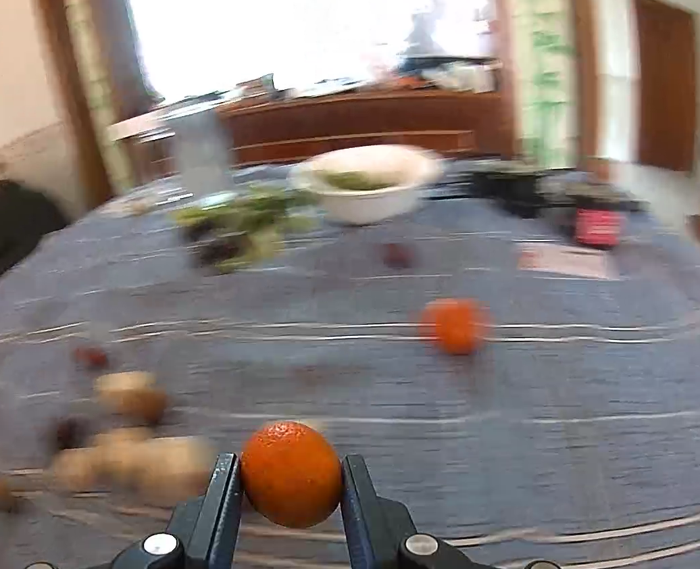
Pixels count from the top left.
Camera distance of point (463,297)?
301 mm
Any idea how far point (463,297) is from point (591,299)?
107 mm
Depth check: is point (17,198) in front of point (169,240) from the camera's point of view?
no
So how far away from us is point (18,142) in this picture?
1188 mm
